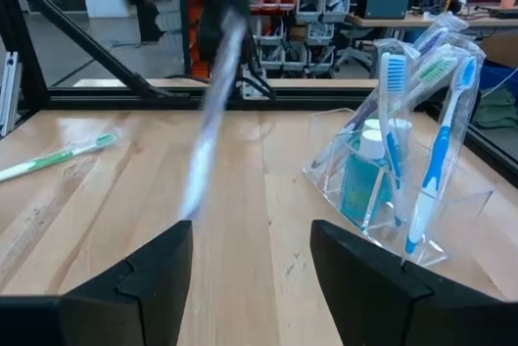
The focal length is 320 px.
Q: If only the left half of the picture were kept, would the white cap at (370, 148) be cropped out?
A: yes
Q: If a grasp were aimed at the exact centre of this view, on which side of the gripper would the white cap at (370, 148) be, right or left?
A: right
